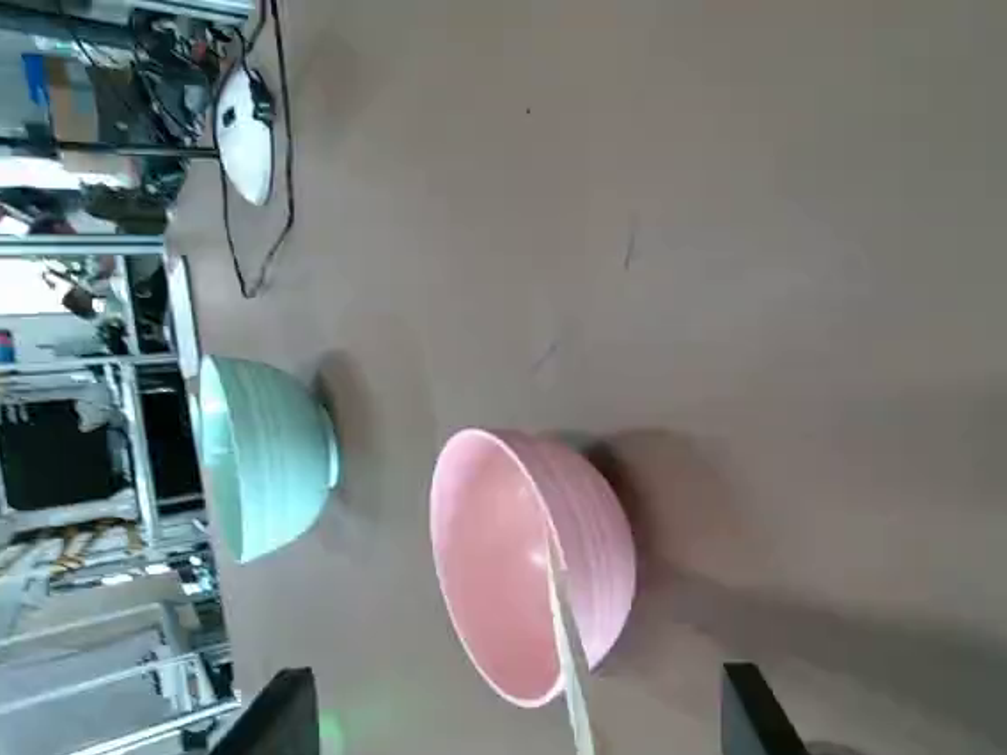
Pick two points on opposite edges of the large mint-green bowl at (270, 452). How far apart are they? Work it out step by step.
True size ≈ 16.8 cm
Opposite edges: (251, 362), (287, 543)
Apparent size = √((287 - 251)² + (543 - 362)²) = 185 px
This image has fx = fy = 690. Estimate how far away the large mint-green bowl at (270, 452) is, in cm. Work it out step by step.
Depth = focal length · true size / apparent size = 690 · 16.8 / 185 = 62.7 cm
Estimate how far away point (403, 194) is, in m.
0.457
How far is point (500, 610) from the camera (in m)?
0.334
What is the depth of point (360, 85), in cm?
49.7
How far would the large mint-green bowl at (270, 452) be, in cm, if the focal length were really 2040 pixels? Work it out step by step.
Depth = focal length · true size / apparent size = 2040 · 16.8 / 185 = 185.3 cm
